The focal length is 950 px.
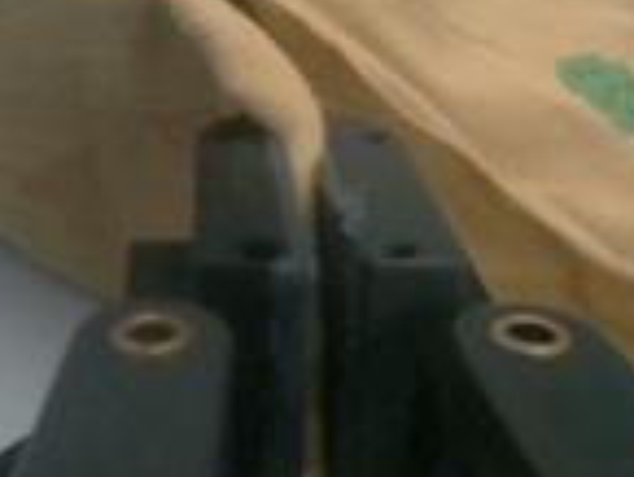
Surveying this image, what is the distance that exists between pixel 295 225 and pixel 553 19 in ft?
0.572

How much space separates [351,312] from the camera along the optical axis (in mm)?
89

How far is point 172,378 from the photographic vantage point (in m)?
0.073

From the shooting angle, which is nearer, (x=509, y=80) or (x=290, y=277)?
(x=290, y=277)

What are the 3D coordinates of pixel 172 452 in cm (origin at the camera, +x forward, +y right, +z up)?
(6.5, -1.0, -1.5)

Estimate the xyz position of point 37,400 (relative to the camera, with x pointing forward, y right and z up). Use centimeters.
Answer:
(16.3, -5.0, -2.9)

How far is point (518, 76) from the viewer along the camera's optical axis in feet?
0.730

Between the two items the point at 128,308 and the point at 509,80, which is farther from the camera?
the point at 509,80

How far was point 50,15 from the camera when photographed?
125mm

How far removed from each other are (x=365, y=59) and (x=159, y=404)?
0.464 ft

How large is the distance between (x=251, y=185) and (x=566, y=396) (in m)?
0.042

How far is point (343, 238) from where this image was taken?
0.095 m

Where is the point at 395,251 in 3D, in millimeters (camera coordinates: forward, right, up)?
(91, 7, -1)

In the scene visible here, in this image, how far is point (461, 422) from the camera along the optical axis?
0.078m

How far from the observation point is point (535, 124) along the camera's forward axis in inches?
8.39

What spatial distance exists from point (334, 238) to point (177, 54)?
0.131 feet

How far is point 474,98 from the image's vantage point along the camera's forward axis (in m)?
0.212

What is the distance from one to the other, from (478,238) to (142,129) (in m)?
0.077

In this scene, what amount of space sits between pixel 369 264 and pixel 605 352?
0.022 m

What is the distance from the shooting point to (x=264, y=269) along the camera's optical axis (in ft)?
0.284
